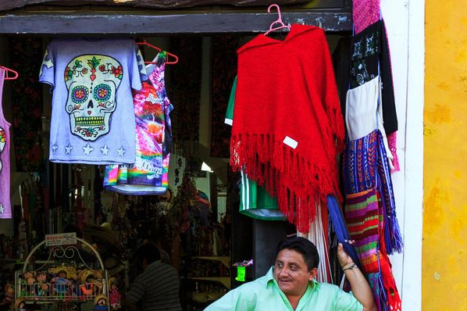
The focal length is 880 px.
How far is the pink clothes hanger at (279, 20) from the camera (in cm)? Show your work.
Edge pixels: (275, 3), (275, 32)
Real size ≈ 16.6 cm
Size in pixels = 32 − 3 = 29 px
Depth = focal length × real size ÷ size in pixels = 880 × 16.6 ÷ 29 = 503.7 cm
